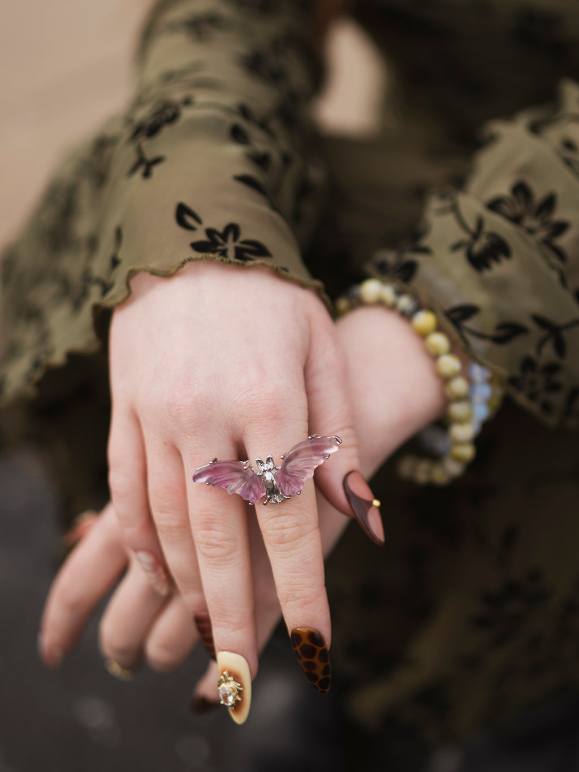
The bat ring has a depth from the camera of twenty-one centimetres.
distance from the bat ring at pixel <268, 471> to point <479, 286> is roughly ten centimetres
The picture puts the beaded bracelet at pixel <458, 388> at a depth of twenty-five centimetres.
